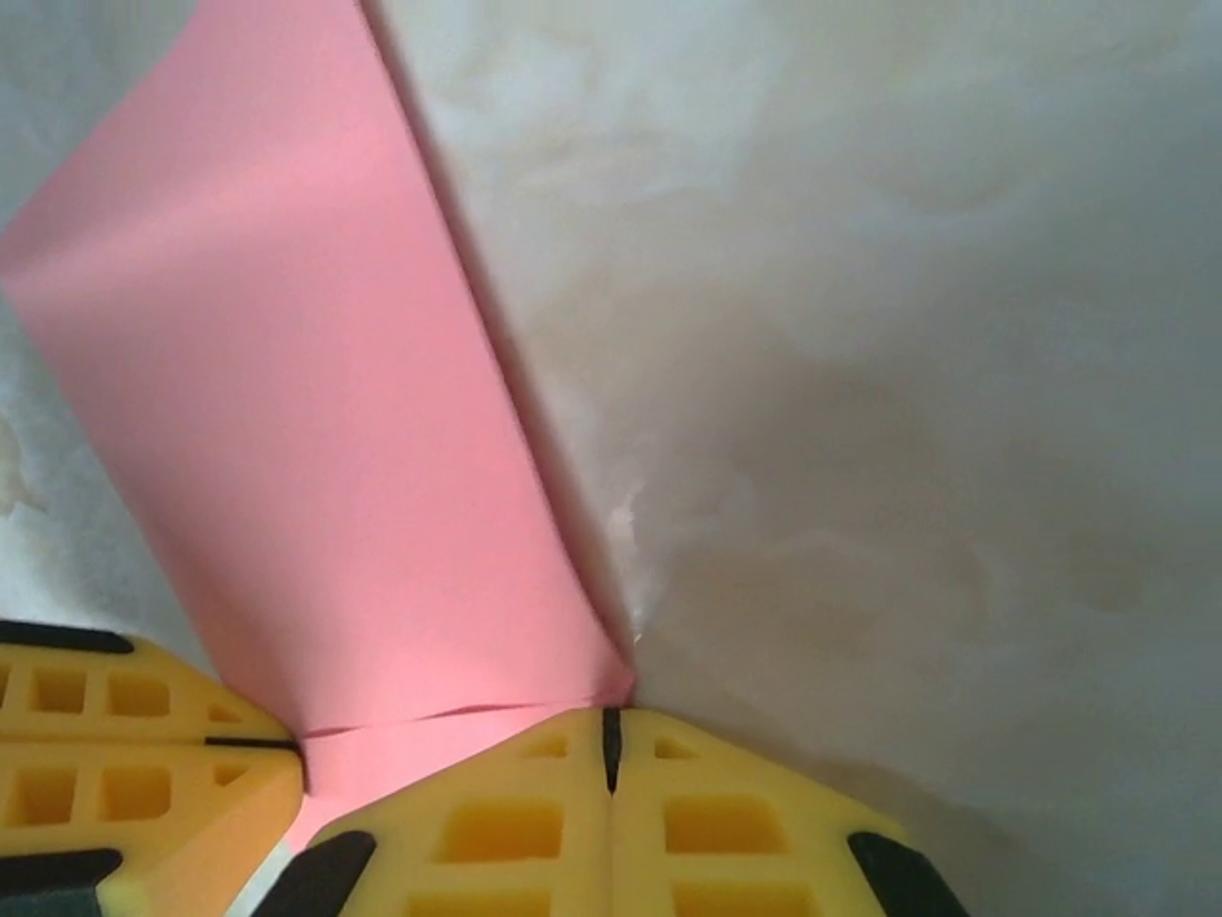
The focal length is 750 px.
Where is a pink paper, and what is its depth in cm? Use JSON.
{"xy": [235, 281], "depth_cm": 11.2}
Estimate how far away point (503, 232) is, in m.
0.084
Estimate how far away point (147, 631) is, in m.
0.166
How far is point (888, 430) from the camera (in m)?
0.067
